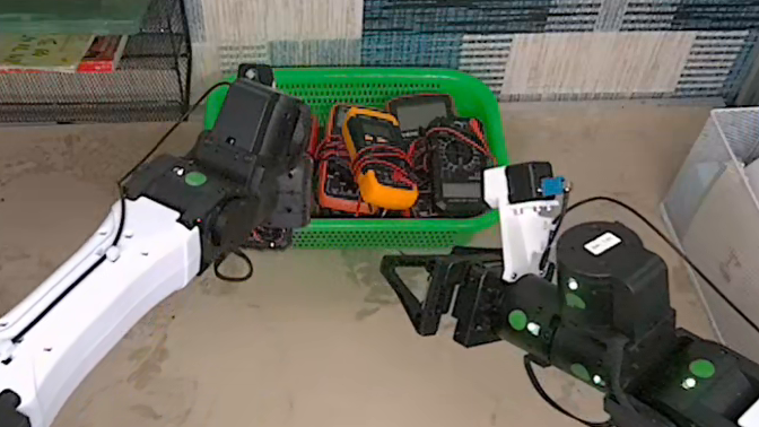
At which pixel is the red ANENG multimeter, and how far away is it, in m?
(412, 113), 1.092 m
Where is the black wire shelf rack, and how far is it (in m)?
(159, 70), 1.030 m
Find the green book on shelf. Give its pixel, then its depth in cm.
(12, 26), 94.8 cm
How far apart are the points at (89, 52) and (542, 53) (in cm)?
62.2
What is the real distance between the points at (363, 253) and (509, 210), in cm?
41.9
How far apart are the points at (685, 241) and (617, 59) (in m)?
0.29
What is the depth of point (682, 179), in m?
1.07
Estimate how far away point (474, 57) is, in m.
1.21
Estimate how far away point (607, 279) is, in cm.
55.6
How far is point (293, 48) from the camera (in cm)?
119.1
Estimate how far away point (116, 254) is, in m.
0.55
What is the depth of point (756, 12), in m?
1.16
